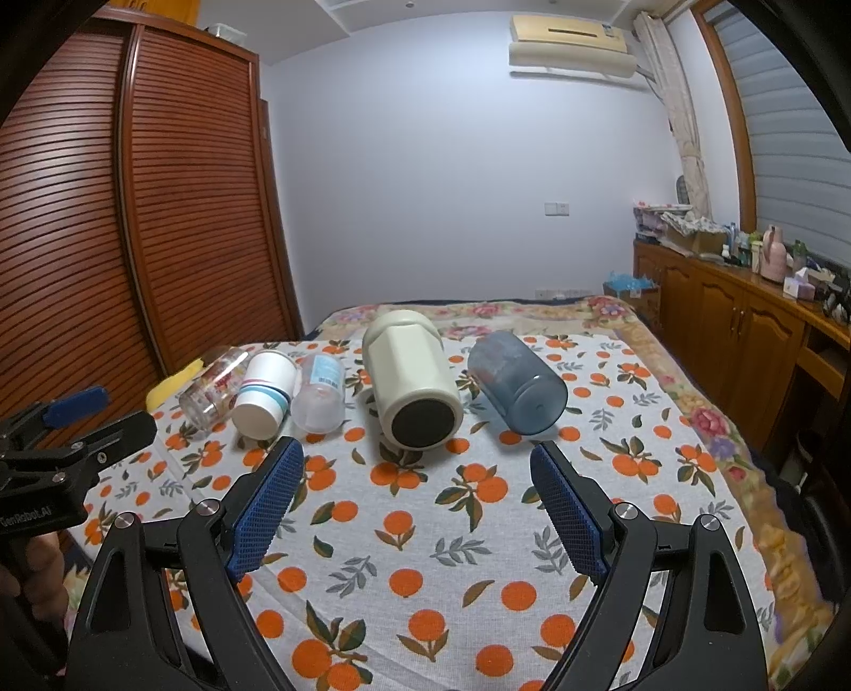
- which farther the flask vs the paper cup: The paper cup.
- width of the blue tumbler: 2.4 inches.
- distance between the paper cup near (264, 394) and the flask near (413, 380): 6.1 inches.
